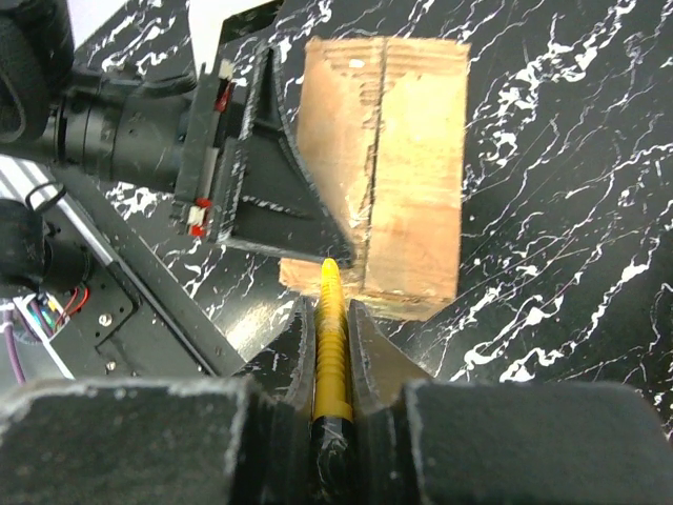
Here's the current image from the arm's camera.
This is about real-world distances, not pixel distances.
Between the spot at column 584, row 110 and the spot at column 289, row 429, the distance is 53 cm.
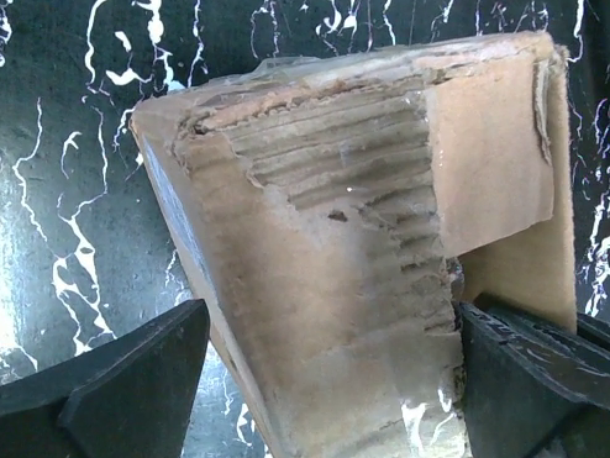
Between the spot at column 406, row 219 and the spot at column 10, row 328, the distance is 28 cm.
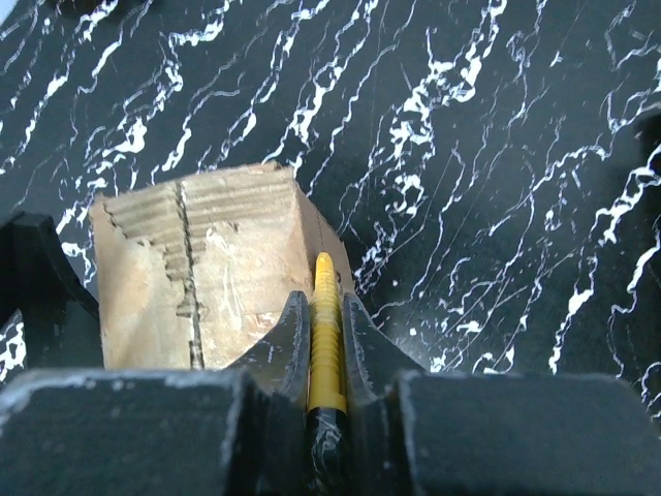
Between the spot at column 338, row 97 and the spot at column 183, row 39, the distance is 20 cm.
